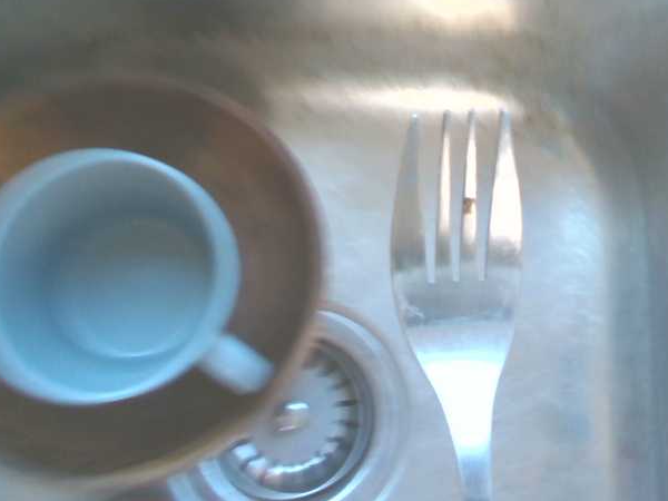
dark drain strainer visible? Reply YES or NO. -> YES
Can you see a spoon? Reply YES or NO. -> NO
